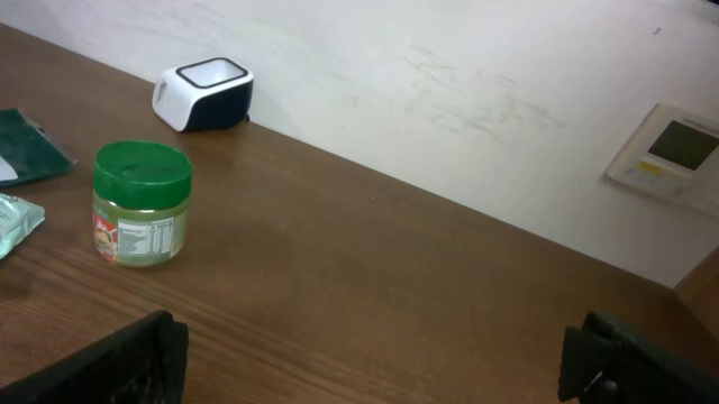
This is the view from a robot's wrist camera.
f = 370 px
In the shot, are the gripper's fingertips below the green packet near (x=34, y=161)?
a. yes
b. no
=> a. yes
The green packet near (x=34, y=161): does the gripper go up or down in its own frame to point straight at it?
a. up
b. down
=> b. down
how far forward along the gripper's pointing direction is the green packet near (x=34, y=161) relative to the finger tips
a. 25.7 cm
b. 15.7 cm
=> a. 25.7 cm
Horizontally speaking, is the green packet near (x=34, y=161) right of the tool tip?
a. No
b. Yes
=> a. No
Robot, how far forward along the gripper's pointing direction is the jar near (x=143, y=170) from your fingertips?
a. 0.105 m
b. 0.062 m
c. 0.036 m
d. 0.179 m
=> d. 0.179 m
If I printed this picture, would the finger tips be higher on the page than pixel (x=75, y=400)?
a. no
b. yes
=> b. yes
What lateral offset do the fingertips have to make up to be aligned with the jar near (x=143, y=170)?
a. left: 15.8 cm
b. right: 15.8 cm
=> a. left: 15.8 cm
